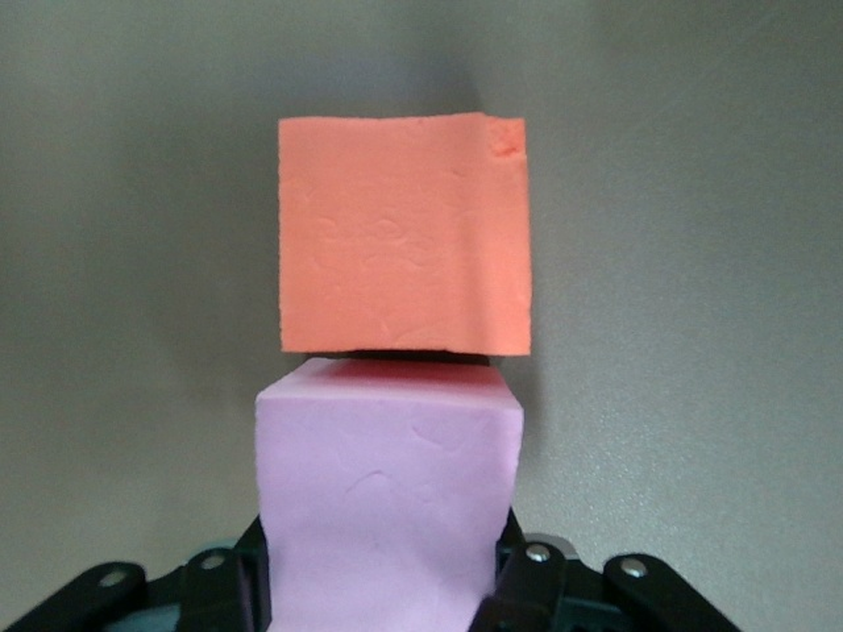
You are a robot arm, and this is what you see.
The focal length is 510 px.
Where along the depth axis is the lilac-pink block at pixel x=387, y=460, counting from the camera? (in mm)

Approximately 112 millimeters

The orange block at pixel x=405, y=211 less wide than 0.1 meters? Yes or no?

Yes

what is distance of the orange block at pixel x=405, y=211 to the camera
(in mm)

Approximately 123 millimeters

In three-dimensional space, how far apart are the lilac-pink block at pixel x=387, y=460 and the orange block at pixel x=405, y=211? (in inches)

Approximately 2.3 inches

